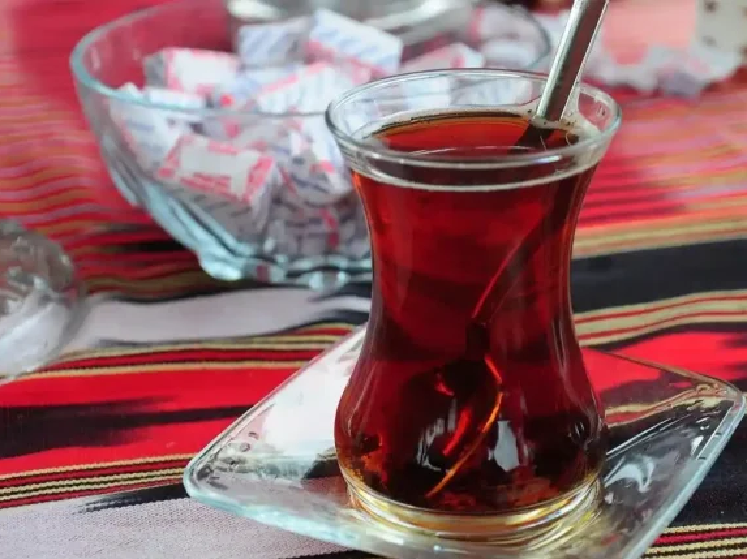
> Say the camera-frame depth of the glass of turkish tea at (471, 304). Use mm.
291
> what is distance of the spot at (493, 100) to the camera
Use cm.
30.6
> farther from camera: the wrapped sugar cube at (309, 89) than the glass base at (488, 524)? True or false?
true
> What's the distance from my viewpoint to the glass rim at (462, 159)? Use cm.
27.4
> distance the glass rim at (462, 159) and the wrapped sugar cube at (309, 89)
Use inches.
6.2
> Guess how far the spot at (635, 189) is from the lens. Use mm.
483
